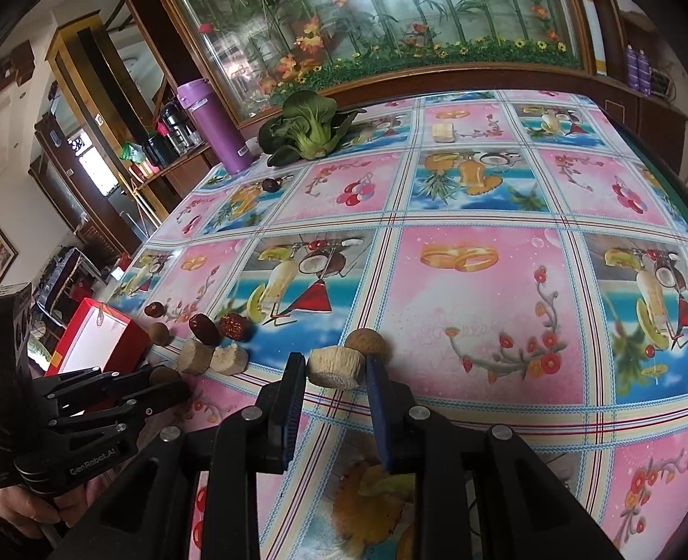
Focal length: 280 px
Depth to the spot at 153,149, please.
50.2in
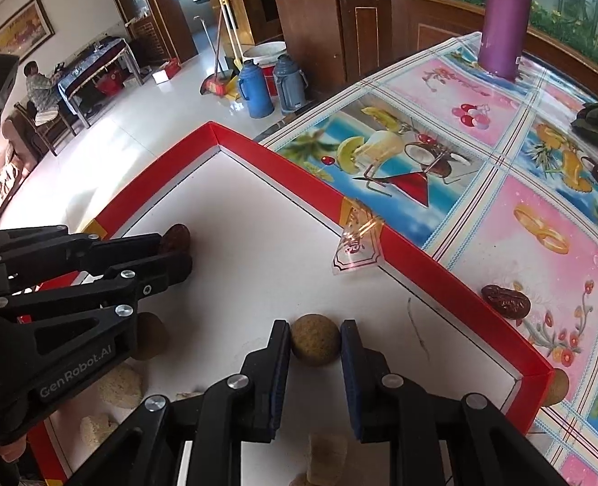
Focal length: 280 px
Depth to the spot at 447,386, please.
4.1in
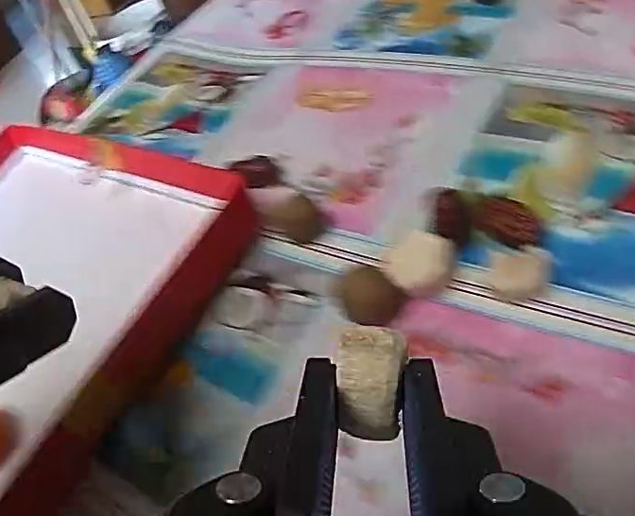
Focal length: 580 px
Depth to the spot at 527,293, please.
8.3in
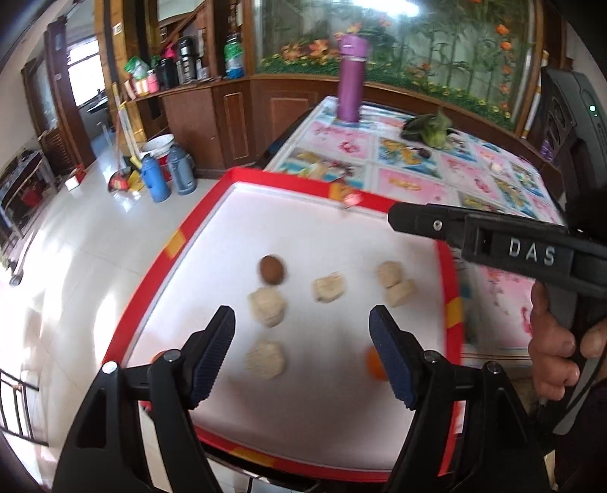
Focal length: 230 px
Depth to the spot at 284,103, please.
47.7in
